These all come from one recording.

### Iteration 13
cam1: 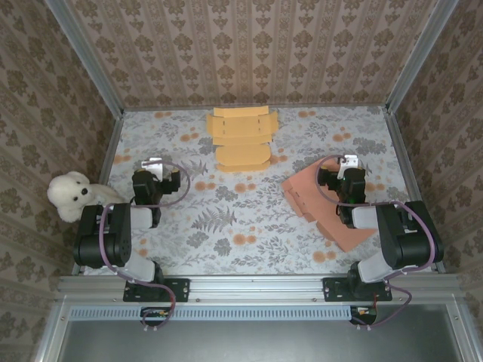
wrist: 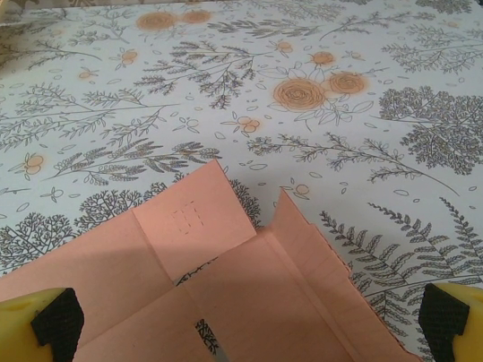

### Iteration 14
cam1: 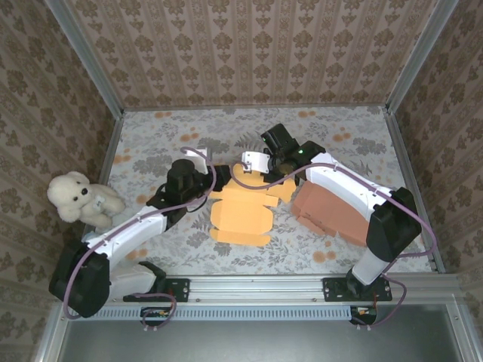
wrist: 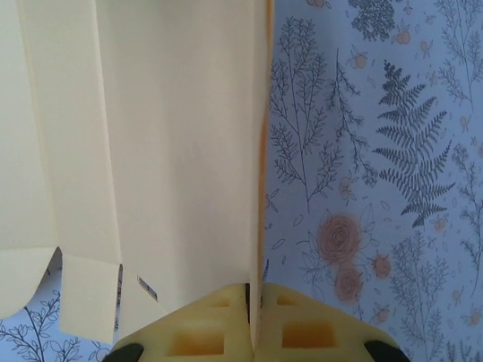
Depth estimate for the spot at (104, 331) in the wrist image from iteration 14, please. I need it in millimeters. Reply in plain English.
The distance between the lens and the spot at (104, 331) in the wrist image from iteration 14 is 191 mm.
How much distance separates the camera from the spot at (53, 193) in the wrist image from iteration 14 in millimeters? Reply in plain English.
Looking through the camera, the spot at (53, 193) in the wrist image from iteration 14 is about 181 mm away.
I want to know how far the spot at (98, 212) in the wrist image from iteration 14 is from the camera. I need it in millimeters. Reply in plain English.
The distance from the camera to the spot at (98, 212) in the wrist image from iteration 14 is 178 mm.
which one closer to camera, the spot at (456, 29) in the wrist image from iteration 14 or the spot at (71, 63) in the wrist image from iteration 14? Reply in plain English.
From the camera's viewpoint, the closer of the spot at (456, 29) in the wrist image from iteration 14 and the spot at (71, 63) in the wrist image from iteration 14 is the spot at (71, 63) in the wrist image from iteration 14.
